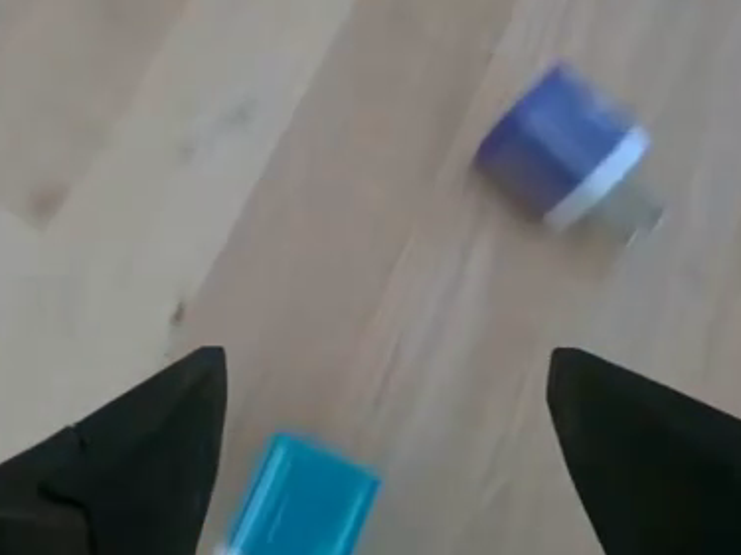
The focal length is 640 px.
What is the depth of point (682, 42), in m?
0.213
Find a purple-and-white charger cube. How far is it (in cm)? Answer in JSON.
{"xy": [560, 147], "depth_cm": 16.4}
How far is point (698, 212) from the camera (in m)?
0.199
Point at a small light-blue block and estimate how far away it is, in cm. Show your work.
Position in the image: (301, 518)
Edge pixels: (239, 507), (353, 553)
Size in the image = sqrt((353 - 239)^2 + (553 - 507)^2) = 123 px
Physical size: about 2.7 cm
Depth = focal length * physical size / size in the image = 640 * 2.7 / 123 = 14.0 cm
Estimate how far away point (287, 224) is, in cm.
18.7
